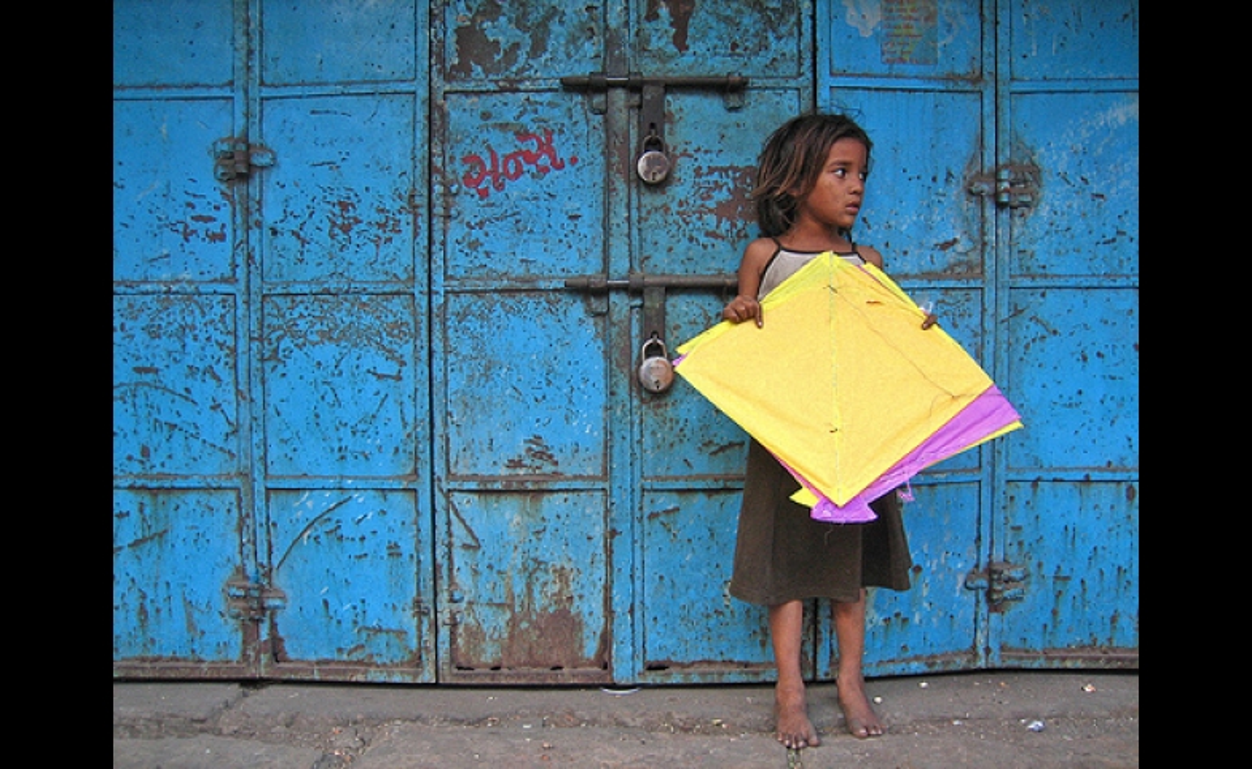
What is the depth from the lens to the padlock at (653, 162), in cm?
270.5
